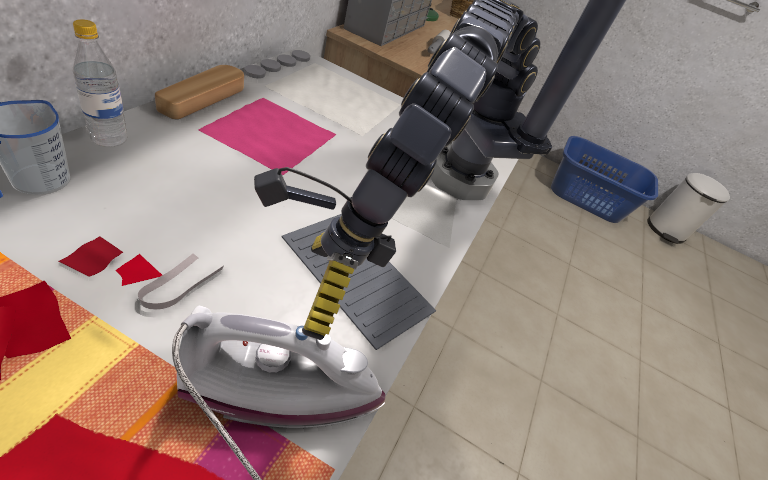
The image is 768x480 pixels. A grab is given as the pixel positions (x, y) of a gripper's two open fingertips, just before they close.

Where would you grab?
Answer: [[168, 288], [187, 311]]

